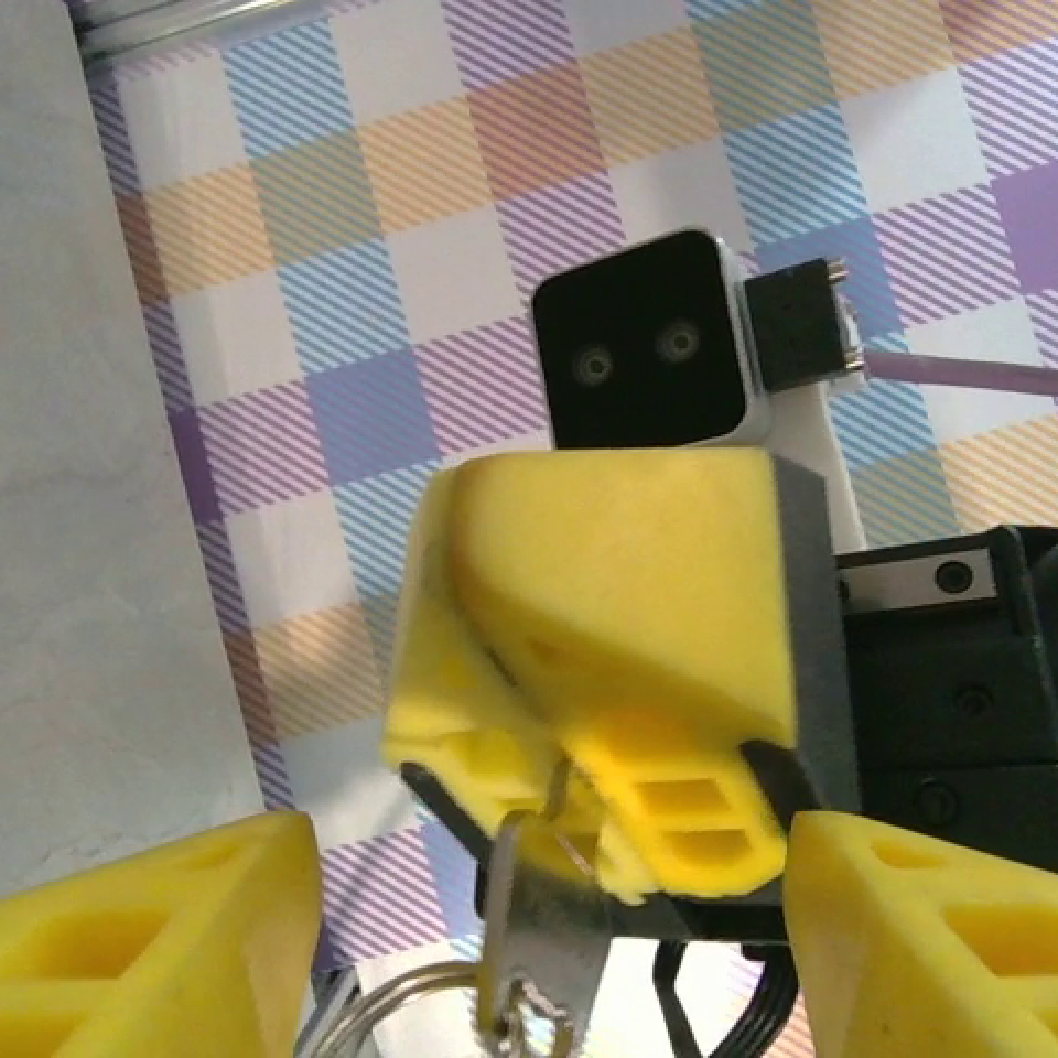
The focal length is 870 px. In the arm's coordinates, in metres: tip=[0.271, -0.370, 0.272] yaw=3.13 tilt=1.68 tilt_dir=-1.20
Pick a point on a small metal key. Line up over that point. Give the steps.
Small metal key: pixel (541, 937)
Where the gripper would land: (552, 859)
Offset right in the image ≈ 0.013 m
Offset up in the image ≈ 0.009 m (as if seen from straight overhead; perspective puts the point's pixel below the landing spot)
Image right, in the arm's axes = (cos(yaw), sin(yaw)) = (cos(3.13), sin(3.13)) = (-1.000, 0.012)
Image up, in the arm's axes = (-sin(yaw), cos(yaw)) = (-0.012, -1.000)
Move = offset right · image right + offset up · image up = 0.013 · (-1.000, 0.012) + 0.009 · (-0.012, -1.000) = (-0.013, -0.009) m
Goal = tip + move = (0.271, -0.370) + (-0.013, -0.009) = (0.258, -0.379) m
Length of the move = √((-0.013)² + (-0.009)²) = 0.016 m
Lined up before moving (within 0.02 m)? 0.016 < 0.02, so yes
